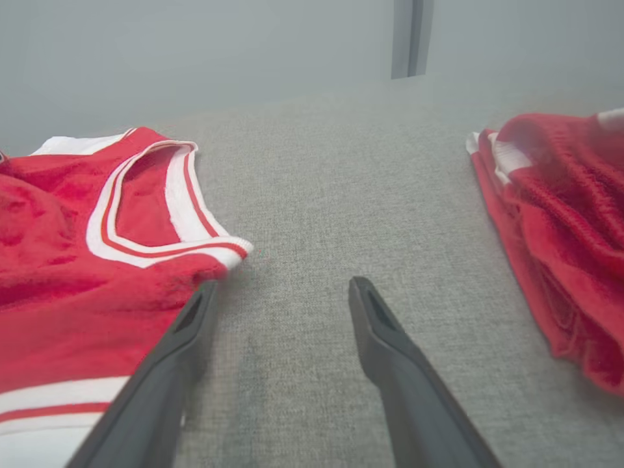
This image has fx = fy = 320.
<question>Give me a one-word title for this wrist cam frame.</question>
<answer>Laundry</answer>
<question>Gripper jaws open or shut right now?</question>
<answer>Open, nothing between them</answer>
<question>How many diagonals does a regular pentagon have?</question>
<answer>A regular pentagon has five diagonals.</answer>
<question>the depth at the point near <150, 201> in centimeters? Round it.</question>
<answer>19 centimetres</answer>
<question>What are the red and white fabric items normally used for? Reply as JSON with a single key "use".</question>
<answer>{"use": "wearing as clothing"}</answer>
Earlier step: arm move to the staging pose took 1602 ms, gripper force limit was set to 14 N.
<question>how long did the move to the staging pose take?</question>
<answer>The move to the staging pose took 1602 ms.</answer>
